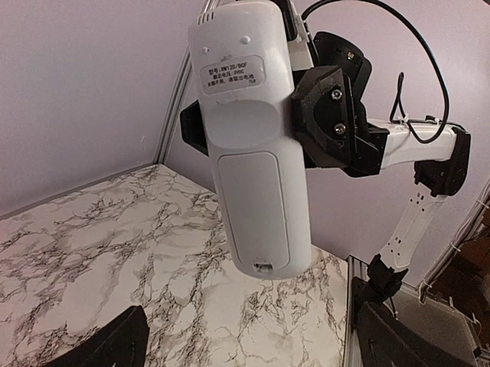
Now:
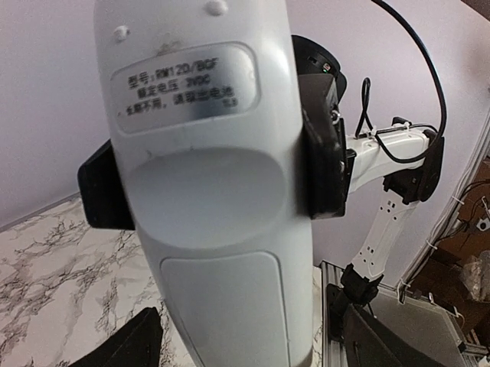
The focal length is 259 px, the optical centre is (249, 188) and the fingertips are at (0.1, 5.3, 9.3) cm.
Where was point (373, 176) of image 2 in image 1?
[403, 158]
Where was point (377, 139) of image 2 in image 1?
[409, 126]
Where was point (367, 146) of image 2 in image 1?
[399, 129]
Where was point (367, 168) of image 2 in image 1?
[398, 147]
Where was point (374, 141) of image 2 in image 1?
[405, 127]
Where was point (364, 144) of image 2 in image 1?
[397, 127]
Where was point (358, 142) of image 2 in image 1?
[392, 125]
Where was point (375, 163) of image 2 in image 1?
[405, 145]
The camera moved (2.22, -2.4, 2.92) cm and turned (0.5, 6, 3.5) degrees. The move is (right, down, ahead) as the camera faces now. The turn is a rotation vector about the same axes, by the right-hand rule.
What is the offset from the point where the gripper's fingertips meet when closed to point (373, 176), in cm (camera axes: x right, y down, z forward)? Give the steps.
Match in image 1: (403, 158)
Lens distortion: too large to triangulate
Depth ≈ 28.3 cm
Right of the camera ≈ 14.7 cm
Down from the camera ≈ -1.5 cm
Offset = (right, down, depth) − fingertips = (14.7, -1.5, 28.3) − (0.1, 5.3, 9.3) = (14.6, -6.8, 19.0) cm
Between the fingers? no
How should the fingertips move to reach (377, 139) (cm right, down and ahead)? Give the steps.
Match in image 1: (409, 126)
Lens distortion: too large to triangulate
Depth ≈ 28.3 cm
Right of the camera ≈ 15.5 cm
Down from the camera ≈ -6.0 cm
Offset = (right, down, depth) − fingertips = (15.5, -6.0, 28.3) − (0.1, 5.3, 9.3) = (15.4, -11.3, 19.0) cm
Between the fingers? no
